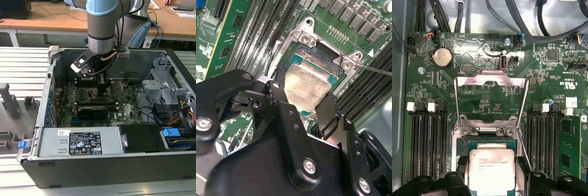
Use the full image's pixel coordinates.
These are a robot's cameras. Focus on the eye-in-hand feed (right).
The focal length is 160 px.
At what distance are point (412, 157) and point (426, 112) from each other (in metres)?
0.05

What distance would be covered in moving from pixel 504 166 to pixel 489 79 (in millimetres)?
84

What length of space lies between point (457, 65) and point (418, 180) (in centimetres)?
11.9

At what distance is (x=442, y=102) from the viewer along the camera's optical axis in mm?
174

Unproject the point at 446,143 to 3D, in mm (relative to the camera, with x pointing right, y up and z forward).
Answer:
(-47, -49, 171)

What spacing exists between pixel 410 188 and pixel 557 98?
163 mm

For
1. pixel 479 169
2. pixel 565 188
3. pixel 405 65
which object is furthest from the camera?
pixel 405 65

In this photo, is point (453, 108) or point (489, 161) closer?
point (489, 161)

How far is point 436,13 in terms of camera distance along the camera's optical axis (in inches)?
7.41

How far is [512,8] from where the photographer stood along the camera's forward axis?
0.13 m

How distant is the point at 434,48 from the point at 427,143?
10.3cm

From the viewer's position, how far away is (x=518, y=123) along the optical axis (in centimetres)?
17.6

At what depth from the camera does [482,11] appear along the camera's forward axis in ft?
0.65

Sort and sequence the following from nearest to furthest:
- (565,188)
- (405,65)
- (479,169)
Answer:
1. (565,188)
2. (479,169)
3. (405,65)

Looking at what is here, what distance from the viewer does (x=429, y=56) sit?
0.570 feet

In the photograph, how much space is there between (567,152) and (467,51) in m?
0.15

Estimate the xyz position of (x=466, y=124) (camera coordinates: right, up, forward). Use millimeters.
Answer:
(-26, -29, 172)

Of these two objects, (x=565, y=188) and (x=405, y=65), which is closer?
(x=565, y=188)

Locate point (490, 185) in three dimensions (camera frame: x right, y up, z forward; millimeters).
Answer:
(0, -83, 152)

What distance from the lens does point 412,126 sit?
0.17 metres

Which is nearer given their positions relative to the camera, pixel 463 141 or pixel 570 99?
pixel 463 141

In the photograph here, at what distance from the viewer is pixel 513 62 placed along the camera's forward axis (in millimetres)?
176

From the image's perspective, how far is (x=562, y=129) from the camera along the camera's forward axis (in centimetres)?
17.2
